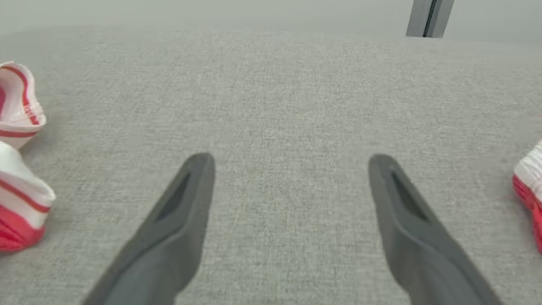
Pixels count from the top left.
[request] Which of these is closer to the viewer: the spot at (26, 147) or the spot at (342, 55)?
[reply] The spot at (26, 147).
[request] Determine the additional camera distance of the spot at (120, 40) over the spot at (180, 131).
[reply] Roughly 12.1 cm.
[request] Range to the spot at (486, 126)?
[reply] Roughly 24.6 cm.
[request] Given the spot at (161, 300) and the spot at (103, 44), return the one farther from the camera.
[reply] The spot at (103, 44).
[request] what's the real distance the spot at (486, 126) to the spot at (120, 40)
[reply] Roughly 30.6 cm.
[request] Measure the straight-line distance from the spot at (161, 300) to the spot at (180, 131).
[reply] Roughly 17.9 cm.
